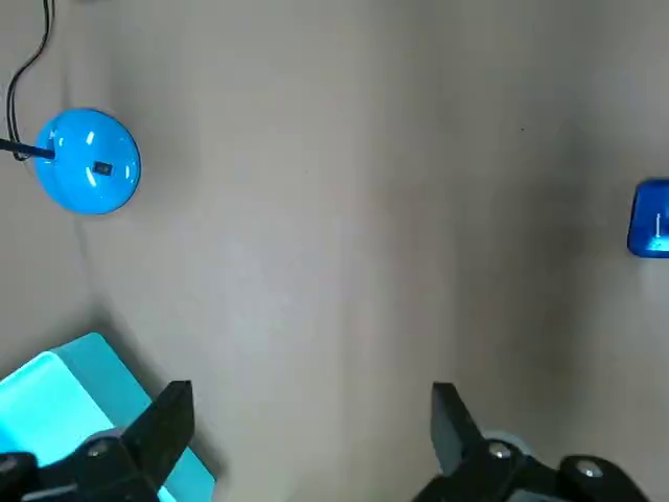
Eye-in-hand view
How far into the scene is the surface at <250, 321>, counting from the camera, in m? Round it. The depth is 0.59 metres.
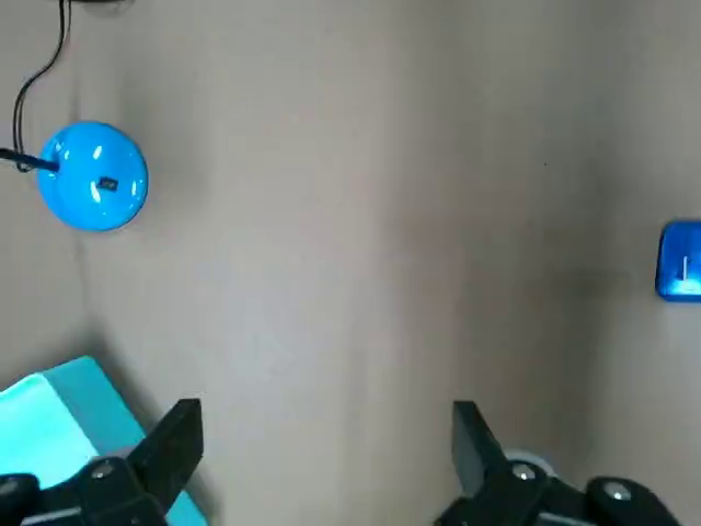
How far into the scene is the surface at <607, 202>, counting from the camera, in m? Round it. The depth is 0.57 metres.
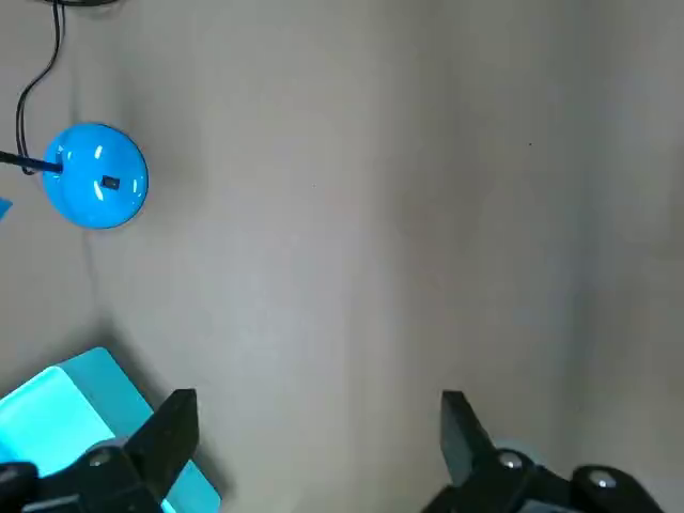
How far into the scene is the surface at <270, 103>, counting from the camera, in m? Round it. The depth is 0.56 metres.
